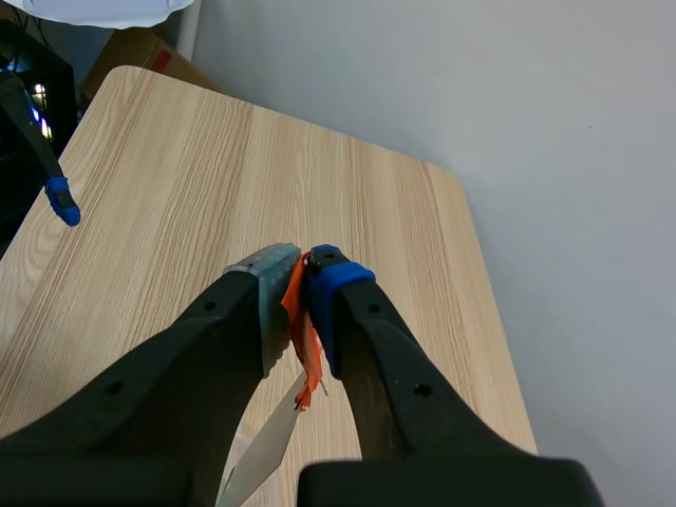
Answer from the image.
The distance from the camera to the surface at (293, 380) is 42.7 cm.
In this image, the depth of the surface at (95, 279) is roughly 40.5 cm.
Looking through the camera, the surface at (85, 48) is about 93.6 cm away.
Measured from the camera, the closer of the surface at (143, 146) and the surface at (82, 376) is the surface at (82, 376).
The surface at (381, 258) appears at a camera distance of 57.8 cm.
